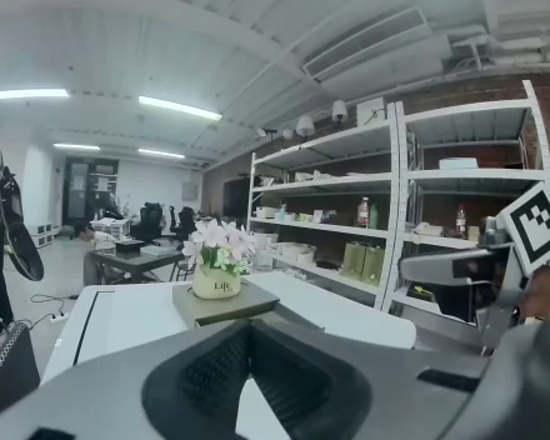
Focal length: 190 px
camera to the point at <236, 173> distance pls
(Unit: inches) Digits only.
181.1
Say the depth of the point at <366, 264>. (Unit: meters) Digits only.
1.435
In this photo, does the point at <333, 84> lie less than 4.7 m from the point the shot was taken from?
yes
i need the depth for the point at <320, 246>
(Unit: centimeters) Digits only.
253.6
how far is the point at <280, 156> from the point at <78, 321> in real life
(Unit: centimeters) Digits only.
244.0
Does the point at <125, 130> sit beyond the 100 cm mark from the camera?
yes
